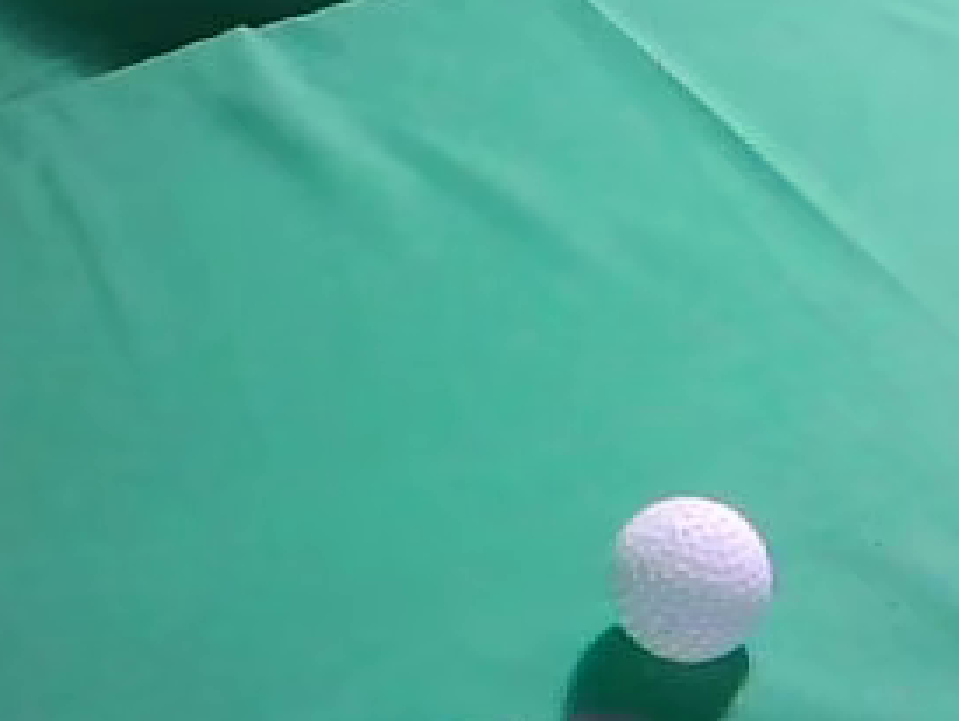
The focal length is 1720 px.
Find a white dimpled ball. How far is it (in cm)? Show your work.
Pixel: (687, 551)
Edges: (694, 498), (694, 663)
Span in pixels = 663 − 498 = 165 px
Physical span ≈ 4.0 cm
Depth = focal length × physical span ÷ span in pixels = 1720 × 4.0 ÷ 165 = 41.7 cm
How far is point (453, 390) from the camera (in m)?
0.526
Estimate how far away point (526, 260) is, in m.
0.574
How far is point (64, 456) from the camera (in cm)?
52.1
